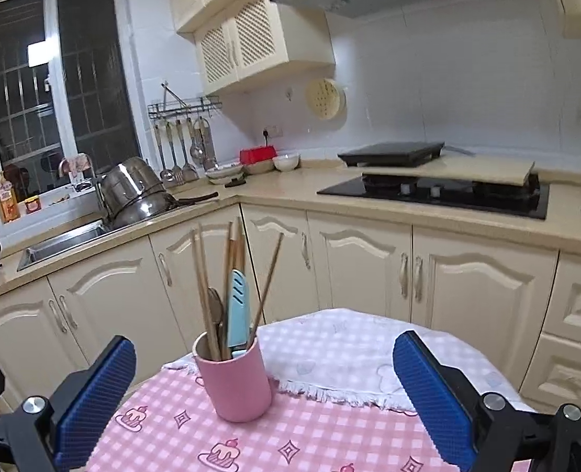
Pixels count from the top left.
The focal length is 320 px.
Next: the white fringed cloth at (x=342, y=362) or the point at (x=511, y=113), which is closer to the camera?
=> Closer: the white fringed cloth at (x=342, y=362)
does the point at (x=235, y=334) exceed 93 cm in distance from the camera
Return a boolean.
=> False
Please estimate how far the point at (x=239, y=449) lies from the white fringed cloth at (x=342, y=362).
=> Somewhere around 19.4 cm.
Tell me if the point at (x=407, y=144) is farther away than the point at (x=239, y=449). Return a boolean.
=> True
